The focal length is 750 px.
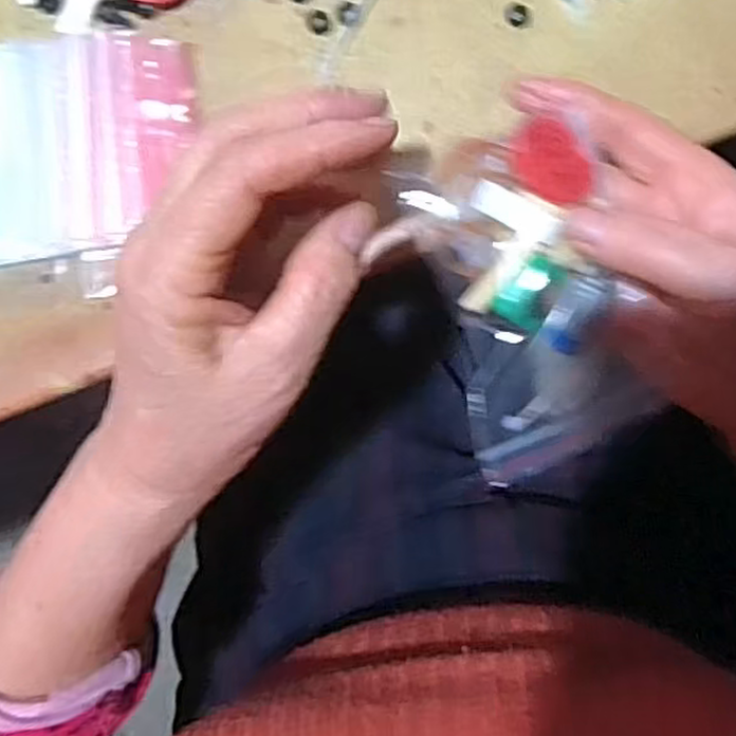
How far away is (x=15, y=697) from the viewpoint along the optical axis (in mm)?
293

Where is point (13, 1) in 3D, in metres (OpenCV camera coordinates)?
(-0.141, -0.154, 0.332)

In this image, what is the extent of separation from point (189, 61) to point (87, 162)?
0.06 m

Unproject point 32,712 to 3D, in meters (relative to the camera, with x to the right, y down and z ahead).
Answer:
(-0.105, 0.112, 0.295)

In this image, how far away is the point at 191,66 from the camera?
32.3 centimetres

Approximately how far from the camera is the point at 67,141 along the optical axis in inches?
12.76

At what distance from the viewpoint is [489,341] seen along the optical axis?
25.0 centimetres

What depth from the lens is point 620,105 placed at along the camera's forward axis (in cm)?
24.7

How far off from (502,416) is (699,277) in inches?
3.17

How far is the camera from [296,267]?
246 millimetres

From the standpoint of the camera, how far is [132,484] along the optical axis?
267 millimetres

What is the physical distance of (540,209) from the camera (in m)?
0.24

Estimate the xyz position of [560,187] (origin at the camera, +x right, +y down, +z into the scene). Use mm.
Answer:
(69, -64, 247)

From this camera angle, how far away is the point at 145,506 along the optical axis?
0.27 metres
